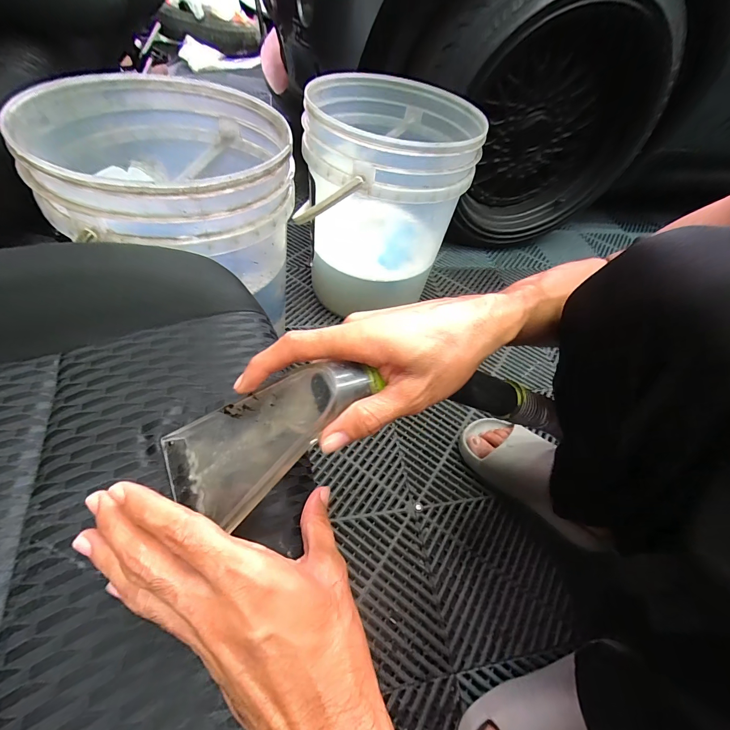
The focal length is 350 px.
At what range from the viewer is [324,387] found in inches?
8.64

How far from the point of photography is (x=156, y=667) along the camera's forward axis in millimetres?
192

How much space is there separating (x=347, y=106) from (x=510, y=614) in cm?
89.7

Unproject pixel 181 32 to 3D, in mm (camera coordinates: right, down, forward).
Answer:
(-834, -1508, 1581)

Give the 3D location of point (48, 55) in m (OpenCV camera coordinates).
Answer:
(-0.446, -0.436, 0.490)

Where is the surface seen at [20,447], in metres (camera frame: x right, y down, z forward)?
(-0.253, 0.061, 0.255)

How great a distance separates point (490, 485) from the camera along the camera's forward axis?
58.7 centimetres

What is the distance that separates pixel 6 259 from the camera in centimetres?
30.0

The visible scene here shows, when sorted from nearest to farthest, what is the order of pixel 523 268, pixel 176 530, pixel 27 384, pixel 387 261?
pixel 176 530
pixel 27 384
pixel 387 261
pixel 523 268

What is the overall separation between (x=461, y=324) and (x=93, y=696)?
0.293 meters

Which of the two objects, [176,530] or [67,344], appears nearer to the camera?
[176,530]

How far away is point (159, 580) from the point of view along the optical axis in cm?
17.4

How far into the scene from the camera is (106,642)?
197 millimetres

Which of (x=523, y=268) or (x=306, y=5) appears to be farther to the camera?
(x=523, y=268)

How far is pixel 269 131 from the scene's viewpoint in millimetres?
504

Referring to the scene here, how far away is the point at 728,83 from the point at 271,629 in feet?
4.907

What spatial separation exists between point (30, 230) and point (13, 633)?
0.531 metres

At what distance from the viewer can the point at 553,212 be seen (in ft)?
3.210

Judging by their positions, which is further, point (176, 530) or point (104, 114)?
point (104, 114)

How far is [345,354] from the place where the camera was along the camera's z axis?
22.3 cm

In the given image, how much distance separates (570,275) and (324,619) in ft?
1.103

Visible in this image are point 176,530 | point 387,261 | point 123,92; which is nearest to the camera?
point 176,530

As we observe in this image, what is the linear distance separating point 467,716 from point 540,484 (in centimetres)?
30.2
